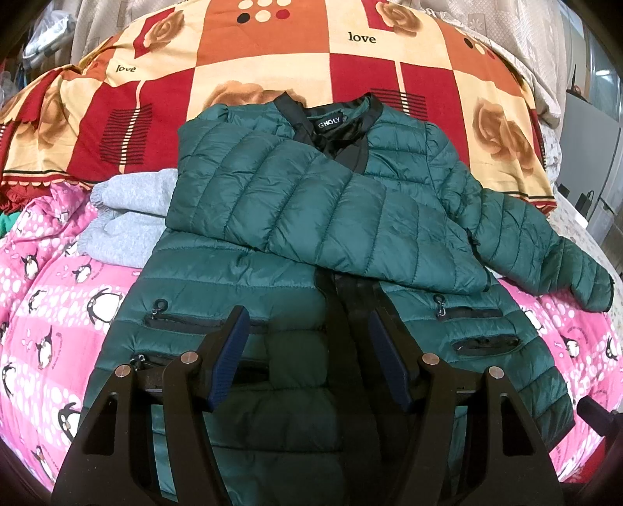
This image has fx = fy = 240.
Point to the dark green quilted puffer jacket, then give the depth in m.

[312, 218], 0.234 m

So how far away from us is the spot at [302, 70] in this picture? In m, please.

0.338

